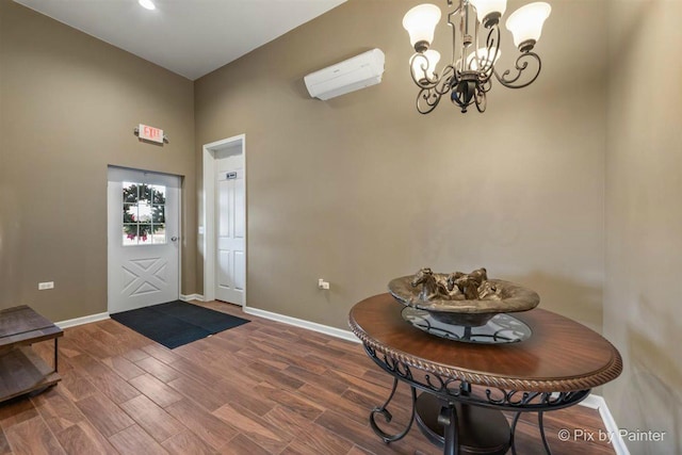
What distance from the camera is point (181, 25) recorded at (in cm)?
304

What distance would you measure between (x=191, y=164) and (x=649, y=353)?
5008mm

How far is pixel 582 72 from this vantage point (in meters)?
1.76

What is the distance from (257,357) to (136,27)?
3893 mm

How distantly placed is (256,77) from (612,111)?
3537 mm

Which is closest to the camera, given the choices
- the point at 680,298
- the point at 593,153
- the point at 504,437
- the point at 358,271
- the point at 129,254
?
the point at 680,298

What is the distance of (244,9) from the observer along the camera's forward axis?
2809 millimetres

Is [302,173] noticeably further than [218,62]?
No

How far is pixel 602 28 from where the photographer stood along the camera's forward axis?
1.70 meters

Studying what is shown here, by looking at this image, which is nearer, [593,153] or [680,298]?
[680,298]

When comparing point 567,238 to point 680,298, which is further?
point 567,238

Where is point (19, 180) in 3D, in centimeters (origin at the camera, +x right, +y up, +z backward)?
(-333, 49, -276)

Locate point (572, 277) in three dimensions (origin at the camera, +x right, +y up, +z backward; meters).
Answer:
(1.56, -0.34, -1.80)

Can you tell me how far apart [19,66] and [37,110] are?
1.39ft

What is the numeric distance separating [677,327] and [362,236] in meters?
1.98

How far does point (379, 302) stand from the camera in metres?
1.50

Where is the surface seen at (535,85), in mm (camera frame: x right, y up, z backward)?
(1376, 1003, -1890)

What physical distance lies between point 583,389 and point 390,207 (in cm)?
186

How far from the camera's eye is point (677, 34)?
1007mm

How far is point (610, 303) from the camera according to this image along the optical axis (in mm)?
1627

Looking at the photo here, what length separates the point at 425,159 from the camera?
232 cm

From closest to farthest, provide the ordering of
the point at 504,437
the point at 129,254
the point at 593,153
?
the point at 504,437, the point at 593,153, the point at 129,254

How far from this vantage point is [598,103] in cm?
172
